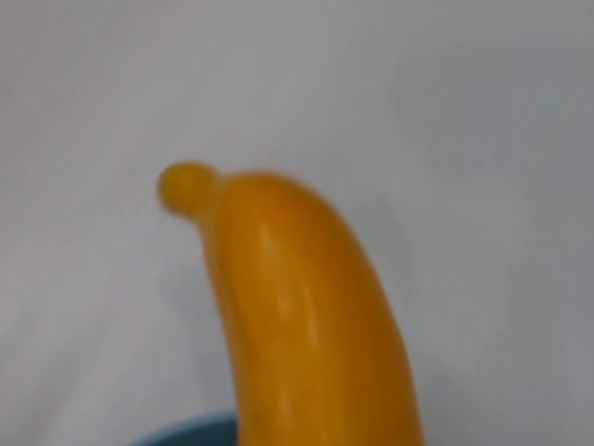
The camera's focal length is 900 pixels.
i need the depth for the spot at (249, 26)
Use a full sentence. The spot at (249, 26) has a depth from the camera of 414 millimetres.
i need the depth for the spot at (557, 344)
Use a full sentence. The spot at (557, 344) has a depth from the camera of 281 millimetres.
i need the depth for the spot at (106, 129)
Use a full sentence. The spot at (106, 129) has a depth from the camera of 405 millimetres.
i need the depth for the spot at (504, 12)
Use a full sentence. The spot at (504, 12) has a depth from the camera of 369 millimetres.
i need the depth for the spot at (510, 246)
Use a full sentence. The spot at (510, 246) has a depth from the camera of 307 millimetres.
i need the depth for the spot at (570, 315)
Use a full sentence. The spot at (570, 315) has a depth from the camera of 285 millimetres.
